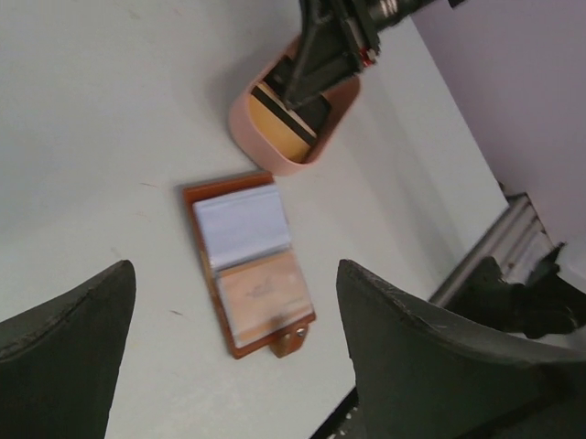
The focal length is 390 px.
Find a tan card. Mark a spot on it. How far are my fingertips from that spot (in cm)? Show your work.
Where the fingertips would meet: pixel (235, 268), depth ≈ 14.9 cm
Tan card: pixel (262, 288), depth ≈ 37.0 cm
Forward = object depth - fingertip depth = 37.0 - 14.9 = 22.1 cm
Right of the fingertips ≈ 2.3 cm
Down from the fingertips ≈ 4.6 cm
Total distance = √(forward² + right² + down²) = √(22.1² + 2.3² + 4.6²) = 22.7 cm
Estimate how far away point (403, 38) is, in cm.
63.2
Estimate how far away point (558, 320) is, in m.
0.421
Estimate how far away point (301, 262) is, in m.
0.414
